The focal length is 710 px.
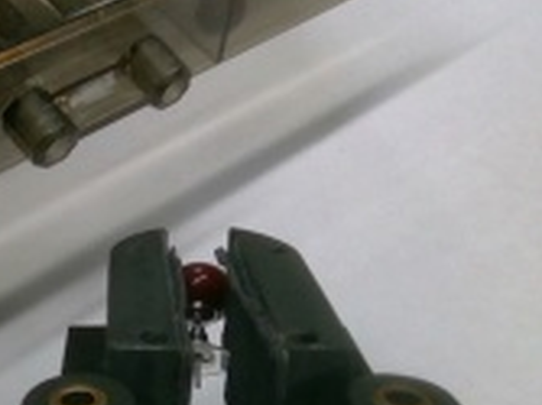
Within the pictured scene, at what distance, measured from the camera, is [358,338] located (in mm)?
172

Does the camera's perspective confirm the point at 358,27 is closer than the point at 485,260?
No

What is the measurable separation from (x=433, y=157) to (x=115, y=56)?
0.365 feet

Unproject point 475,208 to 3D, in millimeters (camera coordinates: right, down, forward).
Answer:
(53, 2, 203)

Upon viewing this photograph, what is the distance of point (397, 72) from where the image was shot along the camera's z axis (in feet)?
0.746

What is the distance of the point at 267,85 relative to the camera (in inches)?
8.36

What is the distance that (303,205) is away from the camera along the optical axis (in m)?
0.191

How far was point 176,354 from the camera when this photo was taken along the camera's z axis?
78 mm

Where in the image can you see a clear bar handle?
(95, 102)

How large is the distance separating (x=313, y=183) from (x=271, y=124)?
2.2cm

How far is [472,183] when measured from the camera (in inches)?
8.21

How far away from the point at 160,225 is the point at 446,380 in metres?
0.077

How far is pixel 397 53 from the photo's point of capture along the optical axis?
232mm

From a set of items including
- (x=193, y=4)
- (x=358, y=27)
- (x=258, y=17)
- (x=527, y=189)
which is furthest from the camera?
(x=358, y=27)

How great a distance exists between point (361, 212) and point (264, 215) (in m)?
0.026

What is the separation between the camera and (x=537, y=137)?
22.4 cm

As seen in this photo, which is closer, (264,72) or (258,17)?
(258,17)

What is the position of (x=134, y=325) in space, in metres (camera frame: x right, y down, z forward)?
(-0.016, 0.015, 0.081)
